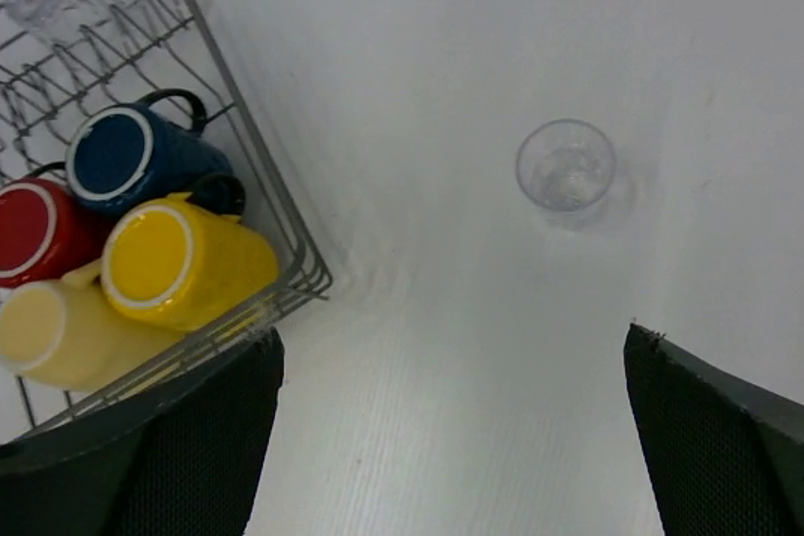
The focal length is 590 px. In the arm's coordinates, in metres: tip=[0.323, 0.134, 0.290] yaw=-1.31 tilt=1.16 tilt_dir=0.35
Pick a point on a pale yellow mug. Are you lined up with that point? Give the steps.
Pale yellow mug: pixel (56, 334)
Going straight down, the gripper lands at: (541, 398)
Gap right in the image: about -0.284 m
Gap up in the image: about 0.037 m
Image right, in the arm's axes = (cos(yaw), sin(yaw)) = (cos(-1.31), sin(-1.31)) = (0.258, -0.966)
Image up, in the arm's axes = (-sin(yaw), cos(yaw)) = (0.966, 0.258)
Move = gap right * image right + gap up * image up = -0.284 * (0.258, -0.966) + 0.037 * (0.966, 0.258) = (-0.038, 0.284) m
New position = tip + move = (0.323, 0.134) + (-0.038, 0.284) = (0.285, 0.418) m
Length of the move = sqrt((-0.038)^2 + 0.284^2) = 0.287 m
Lined up (within 0.02 m)? 0.287 >= 0.02, so no
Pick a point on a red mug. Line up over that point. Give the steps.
Red mug: pixel (38, 234)
Going straight down, the gripper lands at: (541, 398)
Gap right in the image: about -0.330 m
Gap up in the image: about 0.111 m
Image right, in the arm's axes = (cos(yaw), sin(yaw)) = (cos(-1.31), sin(-1.31)) = (0.258, -0.966)
Image up, in the arm's axes = (-sin(yaw), cos(yaw)) = (0.966, 0.258)
Move = gap right * image right + gap up * image up = -0.330 * (0.258, -0.966) + 0.111 * (0.966, 0.258) = (0.022, 0.347) m
New position = tip + move = (0.323, 0.134) + (0.022, 0.347) = (0.345, 0.481) m
Length of the move = sqrt(0.022^2 + 0.347^2) = 0.348 m
Lined up before the move (within 0.02 m)? 0.348 >= 0.02, so no
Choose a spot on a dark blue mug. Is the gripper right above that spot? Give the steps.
Dark blue mug: pixel (128, 156)
Going straight down, the gripper lands at: (541, 398)
Gap right in the image: about -0.266 m
Gap up in the image: about 0.163 m
Image right, in the arm's axes = (cos(yaw), sin(yaw)) = (cos(-1.31), sin(-1.31)) = (0.258, -0.966)
Image up, in the arm's axes = (-sin(yaw), cos(yaw)) = (0.966, 0.258)
Move = gap right * image right + gap up * image up = -0.266 * (0.258, -0.966) + 0.163 * (0.966, 0.258) = (0.089, 0.299) m
New position = tip + move = (0.323, 0.134) + (0.089, 0.299) = (0.412, 0.433) m
Length of the move = sqrt(0.089^2 + 0.299^2) = 0.312 m
Lined up (within 0.02 m)? 0.312 >= 0.02, so no
